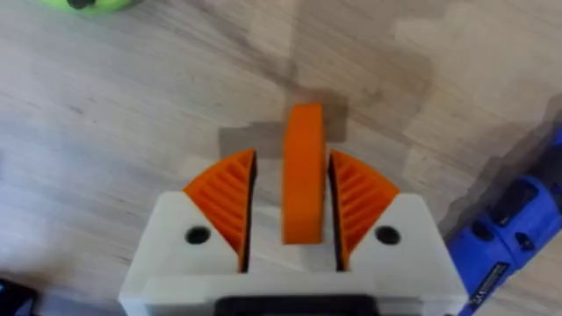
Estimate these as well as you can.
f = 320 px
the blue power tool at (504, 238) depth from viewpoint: 9.1 inches
